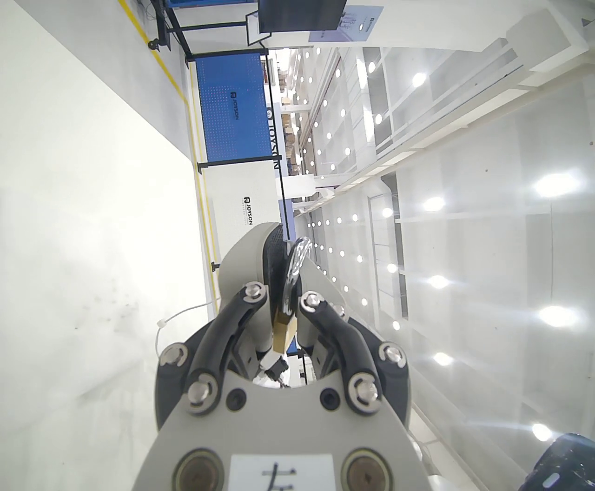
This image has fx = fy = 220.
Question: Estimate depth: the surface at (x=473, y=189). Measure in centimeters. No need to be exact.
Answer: 365 cm.

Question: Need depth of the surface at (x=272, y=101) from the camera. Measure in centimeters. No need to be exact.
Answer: 280 cm.

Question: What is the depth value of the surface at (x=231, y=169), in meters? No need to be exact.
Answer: 2.86 m.

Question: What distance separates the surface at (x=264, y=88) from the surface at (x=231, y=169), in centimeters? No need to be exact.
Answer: 110 cm.

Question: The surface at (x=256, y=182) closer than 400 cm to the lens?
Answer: Yes.

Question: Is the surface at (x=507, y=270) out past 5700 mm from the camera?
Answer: No.

